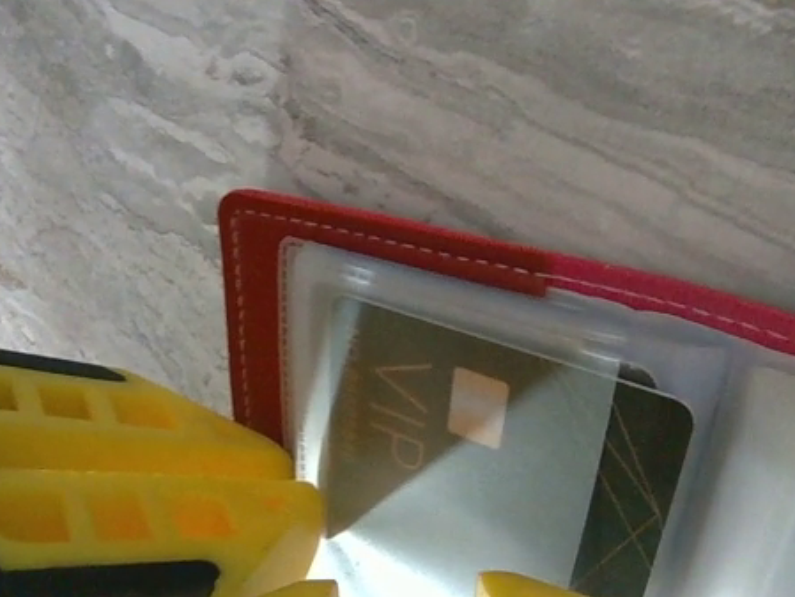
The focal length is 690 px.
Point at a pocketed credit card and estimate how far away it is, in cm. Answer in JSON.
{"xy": [629, 488], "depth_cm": 9.5}
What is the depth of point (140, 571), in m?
0.086
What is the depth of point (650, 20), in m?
0.082
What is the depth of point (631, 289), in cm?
9.1
